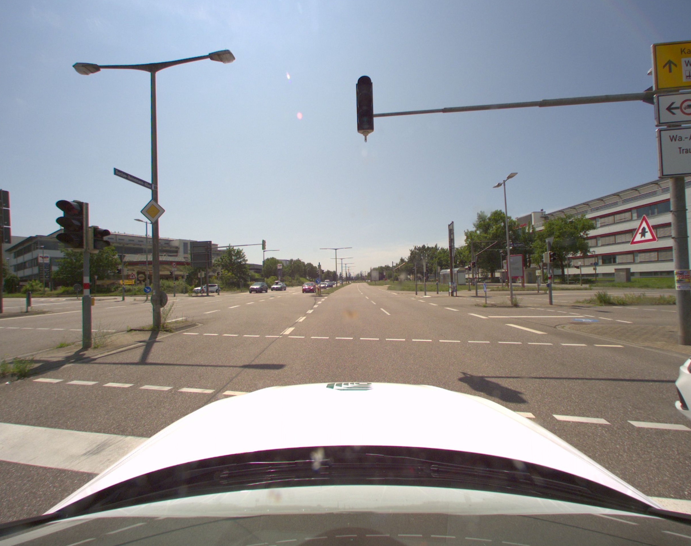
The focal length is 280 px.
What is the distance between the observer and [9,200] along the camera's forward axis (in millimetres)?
15670

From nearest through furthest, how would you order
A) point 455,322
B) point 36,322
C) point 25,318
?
point 455,322
point 36,322
point 25,318

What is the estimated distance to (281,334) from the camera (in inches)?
318

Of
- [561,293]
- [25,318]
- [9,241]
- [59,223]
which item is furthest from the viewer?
[561,293]

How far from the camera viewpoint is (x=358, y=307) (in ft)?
52.2

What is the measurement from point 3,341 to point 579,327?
54.5 feet

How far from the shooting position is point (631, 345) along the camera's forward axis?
6172 mm

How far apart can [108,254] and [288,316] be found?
163 ft

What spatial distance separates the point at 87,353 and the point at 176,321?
4135mm

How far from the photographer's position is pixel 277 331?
8699 millimetres

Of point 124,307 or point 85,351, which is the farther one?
point 124,307

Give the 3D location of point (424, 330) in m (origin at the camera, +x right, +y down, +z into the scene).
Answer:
(2.39, 1.73, 8.34)

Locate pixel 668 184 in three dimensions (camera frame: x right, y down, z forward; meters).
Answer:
(7.37, -2.00, 6.35)

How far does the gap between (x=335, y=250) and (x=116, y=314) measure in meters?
50.4

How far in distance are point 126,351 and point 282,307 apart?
1057 centimetres

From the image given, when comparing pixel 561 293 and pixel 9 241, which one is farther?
pixel 561 293

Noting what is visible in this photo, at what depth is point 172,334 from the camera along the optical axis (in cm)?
827

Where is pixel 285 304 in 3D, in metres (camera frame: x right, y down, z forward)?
(-4.25, 2.18, 19.56)

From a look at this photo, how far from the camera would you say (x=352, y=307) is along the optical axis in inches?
638

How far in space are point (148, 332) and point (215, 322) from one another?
7.89ft

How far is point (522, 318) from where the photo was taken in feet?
35.0

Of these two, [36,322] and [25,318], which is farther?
[25,318]

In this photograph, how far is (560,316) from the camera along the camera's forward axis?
1073 centimetres
